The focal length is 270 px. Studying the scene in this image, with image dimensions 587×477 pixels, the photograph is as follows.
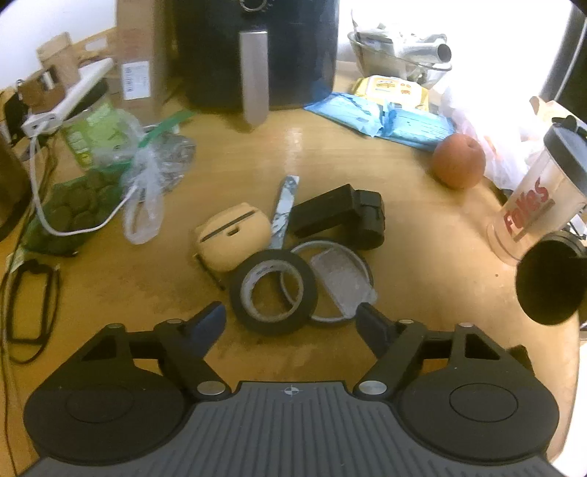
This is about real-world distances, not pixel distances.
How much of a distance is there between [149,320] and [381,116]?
406 millimetres

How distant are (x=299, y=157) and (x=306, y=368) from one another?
0.827ft

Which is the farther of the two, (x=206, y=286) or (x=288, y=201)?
(x=288, y=201)

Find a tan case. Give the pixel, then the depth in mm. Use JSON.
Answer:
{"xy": [229, 239], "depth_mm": 225}

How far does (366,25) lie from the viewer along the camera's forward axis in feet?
1.431

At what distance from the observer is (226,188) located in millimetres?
309

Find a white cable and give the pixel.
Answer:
(71, 233)

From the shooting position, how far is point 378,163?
1.123ft

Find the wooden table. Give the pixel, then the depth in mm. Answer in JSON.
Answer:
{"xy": [421, 264], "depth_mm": 264}

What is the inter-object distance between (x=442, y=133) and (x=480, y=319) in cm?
27.3

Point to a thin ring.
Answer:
[357,257]

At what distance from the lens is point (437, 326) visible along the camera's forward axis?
9.03 inches

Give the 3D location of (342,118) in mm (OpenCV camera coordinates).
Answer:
(77, -190, 375)

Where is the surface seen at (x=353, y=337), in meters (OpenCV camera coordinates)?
(0.055, 0.081, 0.224)

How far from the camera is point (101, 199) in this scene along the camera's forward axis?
0.862 ft

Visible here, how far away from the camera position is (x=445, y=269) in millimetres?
261

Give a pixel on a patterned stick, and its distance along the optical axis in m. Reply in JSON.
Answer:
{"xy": [284, 205], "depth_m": 0.286}

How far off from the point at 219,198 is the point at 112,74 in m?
0.263

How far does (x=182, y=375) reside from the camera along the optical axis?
0.062 metres

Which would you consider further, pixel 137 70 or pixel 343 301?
pixel 137 70

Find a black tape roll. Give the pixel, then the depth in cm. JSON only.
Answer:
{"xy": [271, 323], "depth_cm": 20.6}

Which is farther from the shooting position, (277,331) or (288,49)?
(288,49)

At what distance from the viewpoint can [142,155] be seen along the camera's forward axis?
0.954 ft
